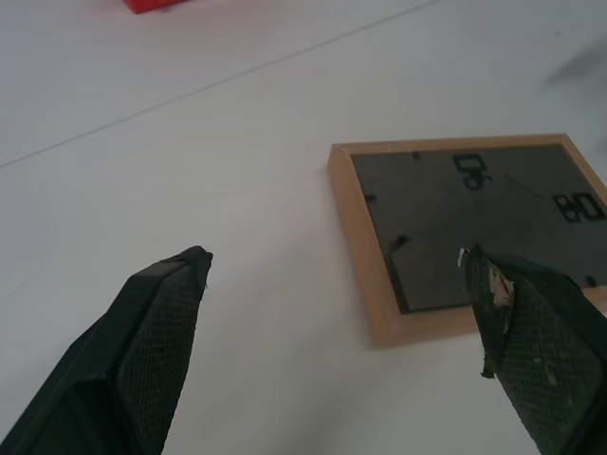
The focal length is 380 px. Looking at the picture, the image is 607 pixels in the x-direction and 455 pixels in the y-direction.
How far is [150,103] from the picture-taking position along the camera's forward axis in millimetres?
257

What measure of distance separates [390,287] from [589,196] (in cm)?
14.1

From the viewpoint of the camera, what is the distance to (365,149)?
8.41 inches

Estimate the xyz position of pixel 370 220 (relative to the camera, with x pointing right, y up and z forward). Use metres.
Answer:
(0.034, 0.004, 0.191)

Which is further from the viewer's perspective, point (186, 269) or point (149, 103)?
point (149, 103)

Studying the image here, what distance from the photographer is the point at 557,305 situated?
0.217 feet

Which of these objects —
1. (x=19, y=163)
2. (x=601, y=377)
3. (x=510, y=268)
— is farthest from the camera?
(x=19, y=163)

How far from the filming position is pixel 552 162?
0.225 meters

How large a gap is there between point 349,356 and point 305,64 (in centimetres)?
22.0

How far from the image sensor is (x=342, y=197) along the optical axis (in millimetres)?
211

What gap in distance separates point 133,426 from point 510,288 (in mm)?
76

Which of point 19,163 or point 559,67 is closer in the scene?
point 19,163

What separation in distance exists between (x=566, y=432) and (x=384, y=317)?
0.352 feet

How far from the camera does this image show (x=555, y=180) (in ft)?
0.716

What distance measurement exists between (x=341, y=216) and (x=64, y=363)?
17.0 cm

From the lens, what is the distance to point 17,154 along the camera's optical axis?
22.8cm

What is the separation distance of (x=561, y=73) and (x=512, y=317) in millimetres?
334

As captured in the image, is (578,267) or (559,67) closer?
(578,267)

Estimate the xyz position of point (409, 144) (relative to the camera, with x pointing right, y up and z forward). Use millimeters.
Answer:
(62, 49, 219)

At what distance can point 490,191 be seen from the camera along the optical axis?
20.8 cm

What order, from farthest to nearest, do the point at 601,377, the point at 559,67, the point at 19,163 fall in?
the point at 559,67, the point at 19,163, the point at 601,377

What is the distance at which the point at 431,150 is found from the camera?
0.218 meters

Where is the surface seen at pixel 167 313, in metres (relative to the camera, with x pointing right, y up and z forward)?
(-0.027, -0.017, 0.074)
